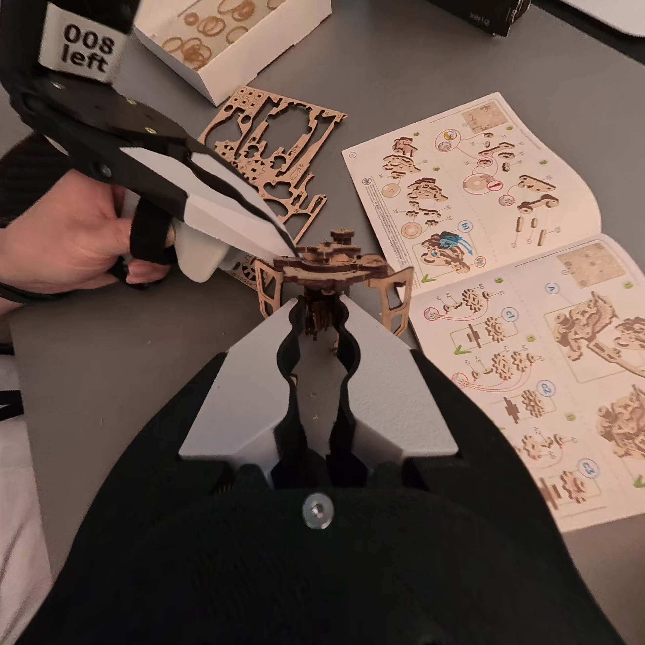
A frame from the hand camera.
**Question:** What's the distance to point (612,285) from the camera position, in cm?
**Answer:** approximately 17.0 cm

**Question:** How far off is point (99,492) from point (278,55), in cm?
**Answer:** approximately 40.1 cm

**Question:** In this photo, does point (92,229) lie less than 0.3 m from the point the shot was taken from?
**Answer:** yes

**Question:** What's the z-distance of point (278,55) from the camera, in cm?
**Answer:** approximately 29.2 cm

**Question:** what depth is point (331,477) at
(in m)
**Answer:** approximately 0.171 m

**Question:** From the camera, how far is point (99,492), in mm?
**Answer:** approximately 57 mm

